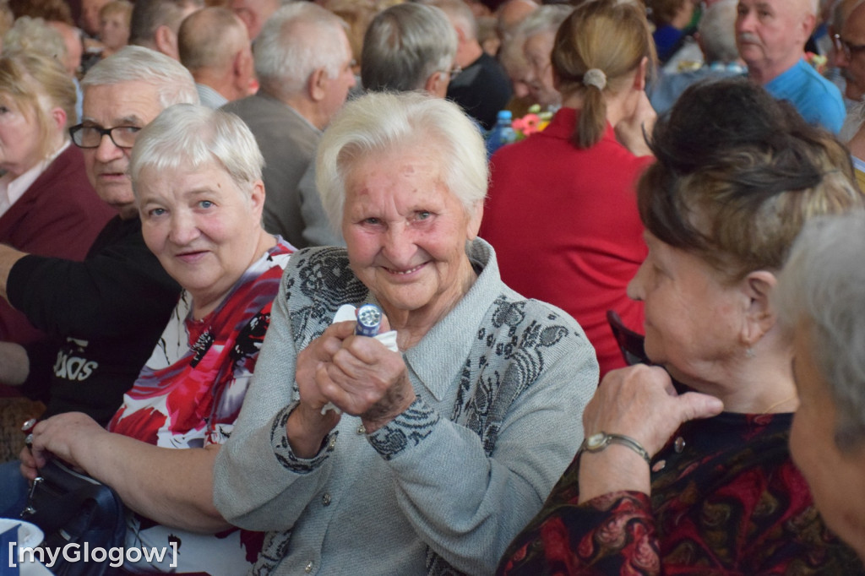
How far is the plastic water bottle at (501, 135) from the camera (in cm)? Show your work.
Opposite edges: (510, 111), (490, 156)
True size ≈ 23.3 cm
Apparent size = √((510 − 490)² + (156 − 111)²) = 49 px
Focal length ≈ 950 px
Distance from the camera = focal length × true size / apparent size = 950 × 23.3 / 49 = 451.7 cm
